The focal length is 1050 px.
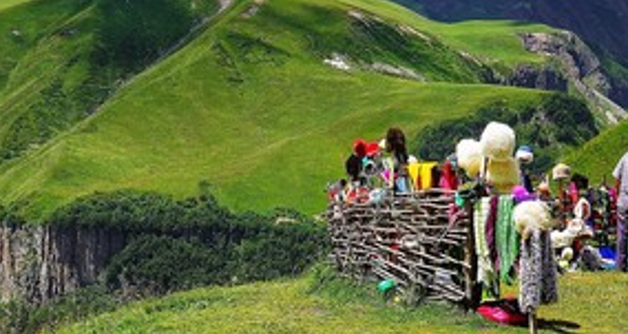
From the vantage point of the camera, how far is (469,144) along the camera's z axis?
967 inches

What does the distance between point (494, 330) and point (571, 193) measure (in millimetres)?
16248

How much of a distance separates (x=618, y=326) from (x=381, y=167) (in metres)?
9.41

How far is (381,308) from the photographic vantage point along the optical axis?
1066 inches

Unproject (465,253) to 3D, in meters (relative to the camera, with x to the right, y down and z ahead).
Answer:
(3.43, 1.97, 24.51)

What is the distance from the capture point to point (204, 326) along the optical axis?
26.5 meters

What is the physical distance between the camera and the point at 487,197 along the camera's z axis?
23.4 meters

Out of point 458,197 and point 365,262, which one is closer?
point 458,197

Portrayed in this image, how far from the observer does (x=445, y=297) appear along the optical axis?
2586 cm

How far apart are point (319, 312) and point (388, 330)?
379 cm

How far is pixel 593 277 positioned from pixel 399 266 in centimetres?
729

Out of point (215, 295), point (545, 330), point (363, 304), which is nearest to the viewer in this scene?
point (545, 330)

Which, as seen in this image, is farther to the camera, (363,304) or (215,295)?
(215,295)

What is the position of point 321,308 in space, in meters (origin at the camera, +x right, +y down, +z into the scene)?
(0.19, 3.80, 28.46)

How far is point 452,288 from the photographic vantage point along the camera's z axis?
25.6 m

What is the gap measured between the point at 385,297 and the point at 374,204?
2.60 meters

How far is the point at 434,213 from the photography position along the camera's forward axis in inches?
1015

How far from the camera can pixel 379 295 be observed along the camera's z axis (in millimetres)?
28130

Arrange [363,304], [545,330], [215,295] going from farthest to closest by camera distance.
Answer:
[215,295] → [363,304] → [545,330]

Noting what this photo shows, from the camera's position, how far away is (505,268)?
76.2 ft

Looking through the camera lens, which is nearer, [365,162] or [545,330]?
[545,330]

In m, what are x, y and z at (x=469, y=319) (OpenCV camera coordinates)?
(3.56, 3.51, 24.75)

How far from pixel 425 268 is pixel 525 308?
13.9ft
